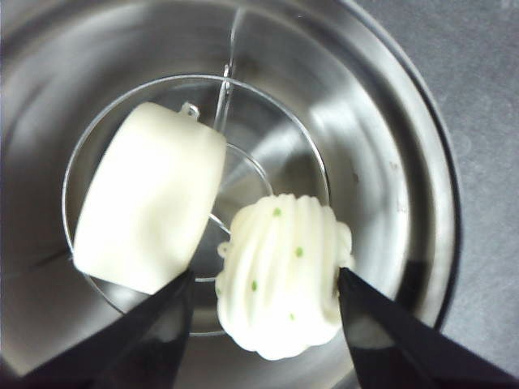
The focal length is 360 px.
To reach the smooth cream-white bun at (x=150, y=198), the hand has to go left.
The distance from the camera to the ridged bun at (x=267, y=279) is 12.6 centimetres.
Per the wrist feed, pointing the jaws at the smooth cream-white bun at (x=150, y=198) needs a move up.
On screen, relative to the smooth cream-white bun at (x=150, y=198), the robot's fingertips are lower.
